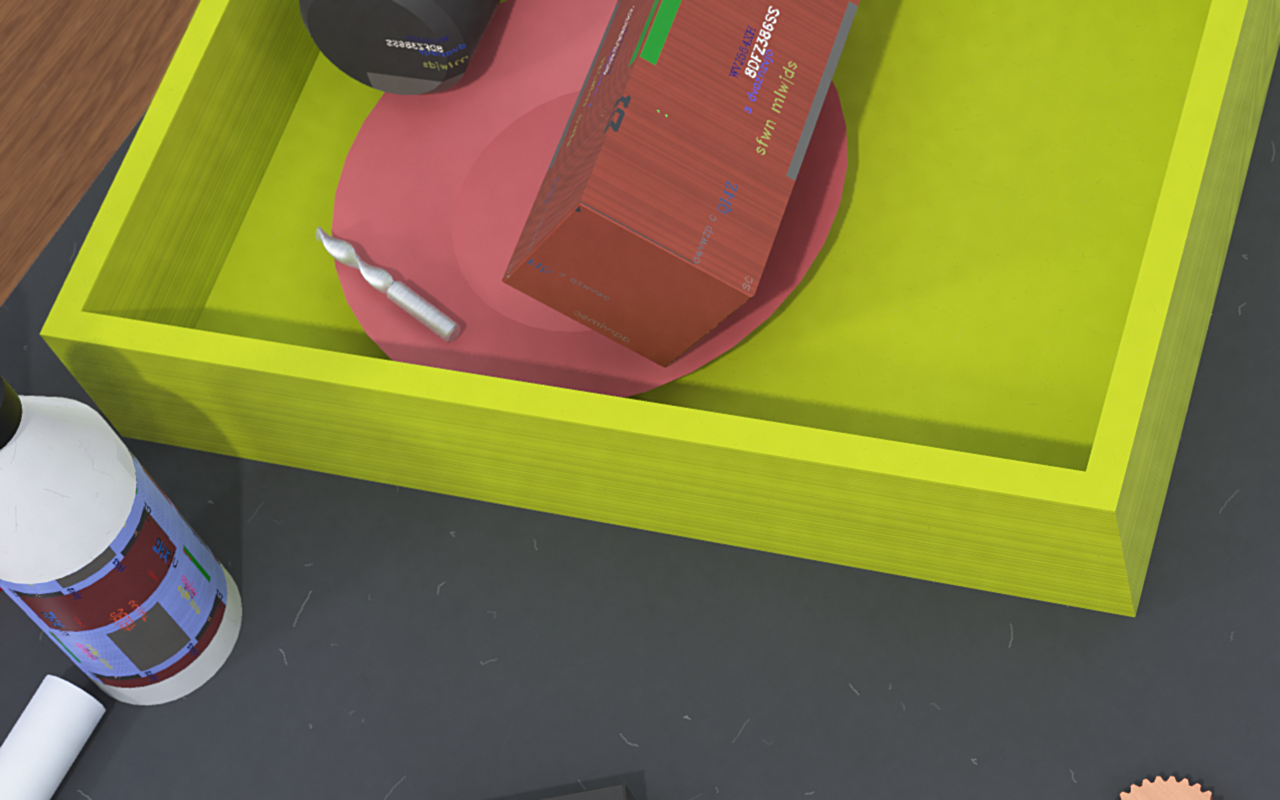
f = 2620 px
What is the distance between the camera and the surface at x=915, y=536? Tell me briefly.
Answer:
87.7 centimetres.
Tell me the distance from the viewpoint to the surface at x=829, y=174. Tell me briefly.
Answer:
The depth is 97.7 centimetres.
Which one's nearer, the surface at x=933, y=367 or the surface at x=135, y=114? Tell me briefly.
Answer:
Closer: the surface at x=933, y=367
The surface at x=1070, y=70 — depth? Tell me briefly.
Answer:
Looks like 99.9 centimetres.
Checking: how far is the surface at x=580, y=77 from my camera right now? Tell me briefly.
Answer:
I'd estimate 104.8 centimetres.
